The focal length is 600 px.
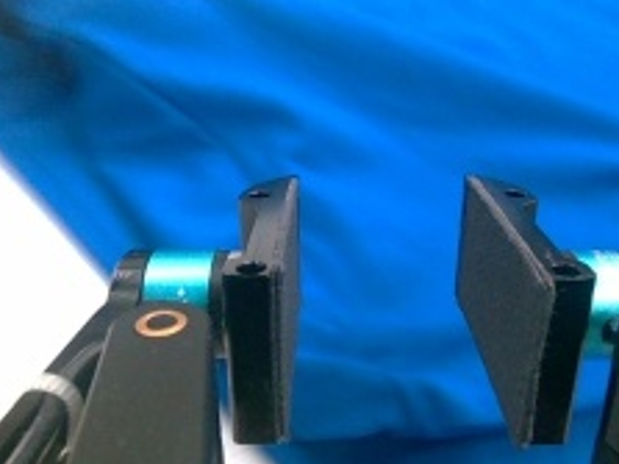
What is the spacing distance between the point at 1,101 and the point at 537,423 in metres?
0.154

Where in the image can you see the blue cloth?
[514, 68]

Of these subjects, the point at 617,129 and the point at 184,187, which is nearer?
the point at 184,187

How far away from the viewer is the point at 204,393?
6.1 cm

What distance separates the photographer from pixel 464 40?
0.212m

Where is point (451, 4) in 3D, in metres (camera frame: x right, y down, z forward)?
(0.053, -0.086, 0.223)

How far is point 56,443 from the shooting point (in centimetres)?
6.2

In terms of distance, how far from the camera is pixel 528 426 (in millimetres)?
84

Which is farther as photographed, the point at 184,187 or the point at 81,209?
the point at 184,187

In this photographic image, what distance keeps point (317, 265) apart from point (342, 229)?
0.014 meters

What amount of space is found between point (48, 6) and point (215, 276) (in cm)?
12.8

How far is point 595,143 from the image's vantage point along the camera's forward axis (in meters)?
0.194

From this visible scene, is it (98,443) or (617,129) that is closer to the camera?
(98,443)

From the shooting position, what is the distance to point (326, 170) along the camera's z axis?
0.178 meters

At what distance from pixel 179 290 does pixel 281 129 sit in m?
0.104

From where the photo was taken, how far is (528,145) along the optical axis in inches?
7.67

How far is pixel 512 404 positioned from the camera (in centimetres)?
8.8

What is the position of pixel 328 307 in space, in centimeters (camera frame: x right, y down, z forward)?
(0.5, 1.9, 15.7)
